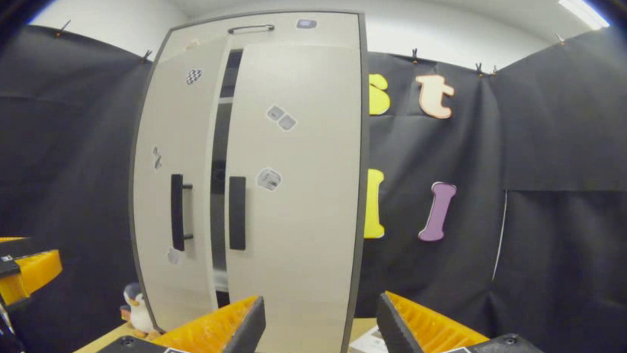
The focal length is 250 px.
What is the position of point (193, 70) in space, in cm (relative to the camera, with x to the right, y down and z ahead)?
(-26.5, -27.7, 45.0)

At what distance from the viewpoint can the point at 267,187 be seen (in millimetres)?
445

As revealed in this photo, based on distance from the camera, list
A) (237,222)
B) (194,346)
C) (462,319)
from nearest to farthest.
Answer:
1. (194,346)
2. (237,222)
3. (462,319)

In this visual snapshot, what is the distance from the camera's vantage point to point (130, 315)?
0.51 metres

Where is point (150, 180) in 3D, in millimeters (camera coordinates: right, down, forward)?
(-352, -2, 444)

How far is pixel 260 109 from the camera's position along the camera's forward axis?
0.46m

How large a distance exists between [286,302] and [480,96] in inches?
50.58

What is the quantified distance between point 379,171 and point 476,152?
0.50m

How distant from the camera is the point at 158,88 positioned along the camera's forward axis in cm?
46.3

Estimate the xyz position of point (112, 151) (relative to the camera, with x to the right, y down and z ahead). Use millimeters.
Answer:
(-1012, -185, 917)

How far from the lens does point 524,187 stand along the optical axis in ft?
2.53

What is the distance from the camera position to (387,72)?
41.10 inches

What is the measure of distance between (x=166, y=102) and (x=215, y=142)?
0.578 feet

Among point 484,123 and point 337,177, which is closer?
point 337,177

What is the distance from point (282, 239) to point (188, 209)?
191mm

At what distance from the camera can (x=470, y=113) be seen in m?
0.96

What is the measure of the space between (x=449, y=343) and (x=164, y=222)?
516 millimetres

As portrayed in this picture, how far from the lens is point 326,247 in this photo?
0.44 m

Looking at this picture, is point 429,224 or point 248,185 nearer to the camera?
point 248,185

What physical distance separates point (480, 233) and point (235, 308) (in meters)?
1.19

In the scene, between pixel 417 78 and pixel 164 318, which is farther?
pixel 417 78

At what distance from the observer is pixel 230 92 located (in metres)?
0.46

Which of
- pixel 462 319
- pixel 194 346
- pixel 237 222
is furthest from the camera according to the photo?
pixel 462 319
